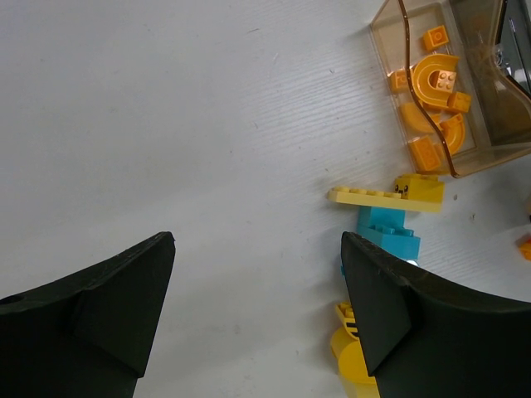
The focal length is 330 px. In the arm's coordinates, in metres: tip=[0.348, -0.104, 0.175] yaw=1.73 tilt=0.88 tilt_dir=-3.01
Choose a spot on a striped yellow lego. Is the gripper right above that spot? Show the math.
Striped yellow lego: pixel (345, 195)
Spot straight below the gripper: (256, 218)
Error right in the image ≈ 0.078 m
Error up in the image ≈ 0.022 m
Image right, in the arm's axes = (cos(yaw), sin(yaw)) = (cos(1.73), sin(1.73)) = (-0.159, 0.987)
Image up, in the arm's axes = (-sin(yaw), cos(yaw)) = (-0.987, -0.159)
Move = error right * image right + error up * image up = 0.078 * (-0.159, 0.987) + 0.022 * (-0.987, -0.159) = (-0.034, 0.073) m
Goal = tip + move = (0.348, -0.104) + (-0.034, 0.073) = (0.314, -0.031) m
Length of the move = sqrt((-0.034)^2 + 0.073^2) = 0.081 m
Lined up (within 0.02 m)? 0.081 >= 0.02, so no
